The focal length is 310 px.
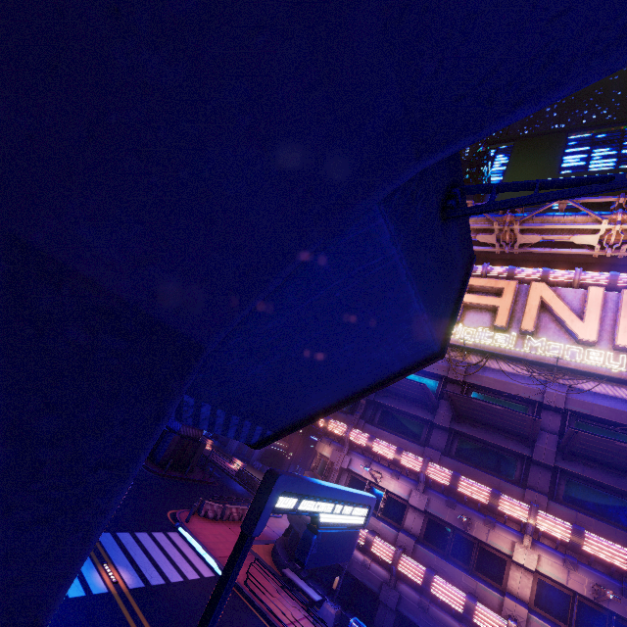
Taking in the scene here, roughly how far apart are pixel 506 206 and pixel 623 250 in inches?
740

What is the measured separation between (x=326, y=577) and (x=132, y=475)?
21678mm

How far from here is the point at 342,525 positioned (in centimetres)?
775

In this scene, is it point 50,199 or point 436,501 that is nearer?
point 50,199

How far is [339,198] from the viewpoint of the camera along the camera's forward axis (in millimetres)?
2295

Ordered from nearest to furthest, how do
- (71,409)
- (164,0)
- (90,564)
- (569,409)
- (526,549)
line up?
1. (164,0)
2. (71,409)
3. (90,564)
4. (526,549)
5. (569,409)

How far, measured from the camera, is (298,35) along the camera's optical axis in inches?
63.1

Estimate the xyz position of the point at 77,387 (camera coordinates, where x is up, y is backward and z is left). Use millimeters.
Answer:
(-424, -1799, 1352)

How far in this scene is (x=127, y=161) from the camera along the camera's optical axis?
62.1 inches

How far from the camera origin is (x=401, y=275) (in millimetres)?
4551

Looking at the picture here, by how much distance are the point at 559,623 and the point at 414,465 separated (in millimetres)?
7939

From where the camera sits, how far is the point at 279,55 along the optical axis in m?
1.63

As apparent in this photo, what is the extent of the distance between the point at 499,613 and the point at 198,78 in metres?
21.0

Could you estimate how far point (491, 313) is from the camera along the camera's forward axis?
65.1 ft

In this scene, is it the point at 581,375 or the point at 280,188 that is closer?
the point at 280,188

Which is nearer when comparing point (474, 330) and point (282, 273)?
point (282, 273)

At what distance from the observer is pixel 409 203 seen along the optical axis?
421 cm

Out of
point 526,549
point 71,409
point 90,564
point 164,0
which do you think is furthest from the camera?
point 526,549

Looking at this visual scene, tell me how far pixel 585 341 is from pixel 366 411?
13.0 meters

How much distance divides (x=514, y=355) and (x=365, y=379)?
1555 centimetres

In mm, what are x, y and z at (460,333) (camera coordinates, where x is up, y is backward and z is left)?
(-1286, -20078, -9443)

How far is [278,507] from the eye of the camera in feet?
18.3

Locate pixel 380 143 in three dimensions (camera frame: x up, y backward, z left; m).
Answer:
(1.16, -2.13, -0.46)
